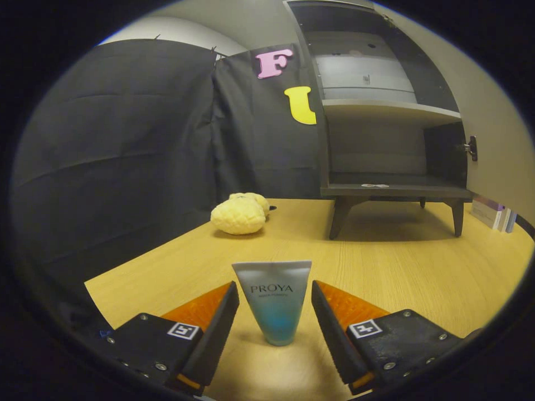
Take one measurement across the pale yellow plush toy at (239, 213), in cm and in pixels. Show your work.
Physical span ≈ 14.6 cm
Endpoints: (211, 213), (267, 213)
Apparent span = 267 - 211 = 56 px
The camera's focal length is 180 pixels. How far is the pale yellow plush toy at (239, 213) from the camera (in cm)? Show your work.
Distance from the camera = focal length · physical span / apparent span = 180 · 14.6 / 56 = 46.9 cm
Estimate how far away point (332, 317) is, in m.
0.084
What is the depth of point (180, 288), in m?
0.247
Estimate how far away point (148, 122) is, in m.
0.596
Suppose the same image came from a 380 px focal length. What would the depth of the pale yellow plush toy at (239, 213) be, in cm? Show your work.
Distance from the camera = focal length · physical span / apparent span = 380 · 14.6 / 56 = 99.1 cm
